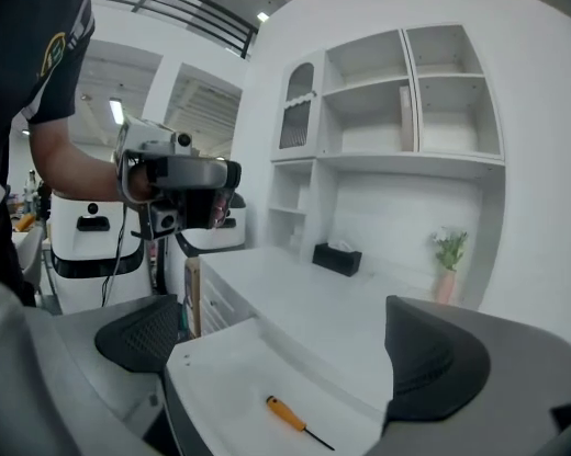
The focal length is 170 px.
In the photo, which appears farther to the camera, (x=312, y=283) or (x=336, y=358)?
(x=312, y=283)

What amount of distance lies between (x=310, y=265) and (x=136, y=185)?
734mm

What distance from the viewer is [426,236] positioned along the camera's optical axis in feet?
1.916

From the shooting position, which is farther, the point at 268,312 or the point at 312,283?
the point at 312,283

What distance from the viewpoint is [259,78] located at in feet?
4.213

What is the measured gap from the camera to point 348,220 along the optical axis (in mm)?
834

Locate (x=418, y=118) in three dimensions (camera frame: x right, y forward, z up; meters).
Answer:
(0.438, 0.390, 0.348)

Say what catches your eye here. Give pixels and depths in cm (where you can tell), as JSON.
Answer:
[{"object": "drawer", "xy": [220, 375]}, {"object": "small plant", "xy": [447, 261]}, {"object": "black tissue box", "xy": [338, 259], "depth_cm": 72.9}]

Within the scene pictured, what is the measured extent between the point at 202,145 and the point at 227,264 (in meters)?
4.426

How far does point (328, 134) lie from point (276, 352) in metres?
0.894

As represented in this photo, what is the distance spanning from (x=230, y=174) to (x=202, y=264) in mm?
648

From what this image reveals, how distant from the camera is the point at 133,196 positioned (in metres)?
0.145

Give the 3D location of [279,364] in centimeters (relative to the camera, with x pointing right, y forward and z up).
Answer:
(-1.4, 37.3, -36.2)

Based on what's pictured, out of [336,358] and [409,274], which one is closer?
[336,358]

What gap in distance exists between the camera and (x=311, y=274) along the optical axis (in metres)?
0.682

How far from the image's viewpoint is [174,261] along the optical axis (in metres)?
0.954

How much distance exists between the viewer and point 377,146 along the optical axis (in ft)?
2.310

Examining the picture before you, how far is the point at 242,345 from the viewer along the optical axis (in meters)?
0.410
